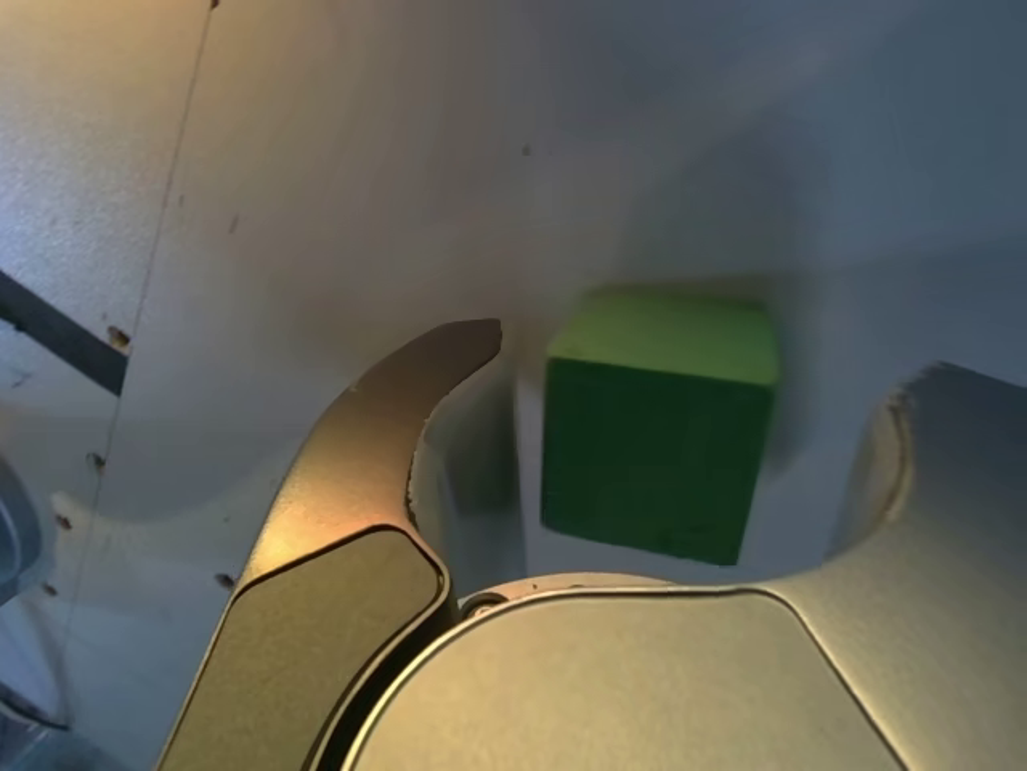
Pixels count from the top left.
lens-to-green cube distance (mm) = 101
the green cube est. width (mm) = 36
